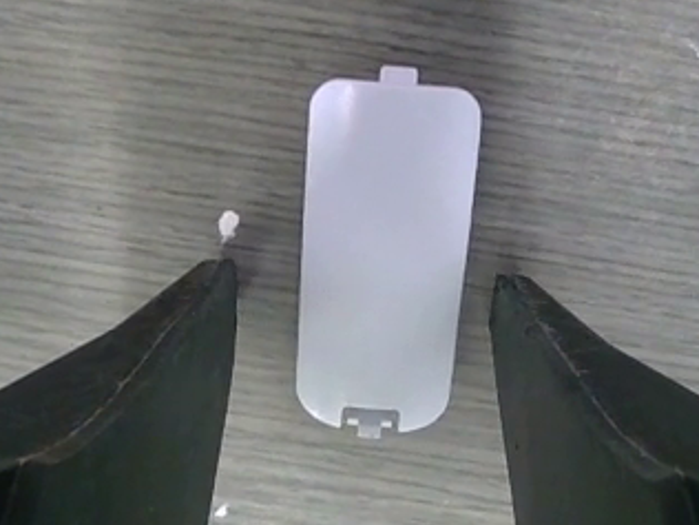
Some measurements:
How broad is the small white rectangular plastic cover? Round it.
roughly 3 centimetres
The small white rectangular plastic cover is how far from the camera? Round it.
14 centimetres or so.
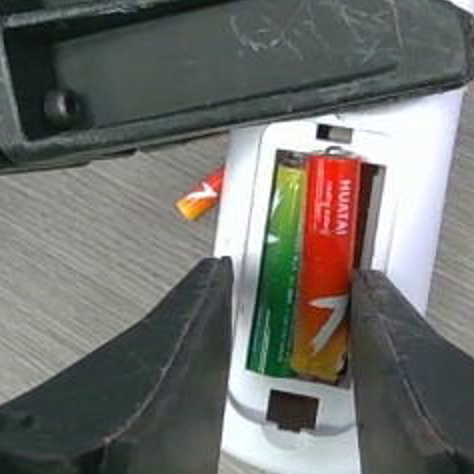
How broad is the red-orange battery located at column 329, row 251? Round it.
roughly 1 centimetre
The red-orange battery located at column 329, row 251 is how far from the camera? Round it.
15 centimetres or so.
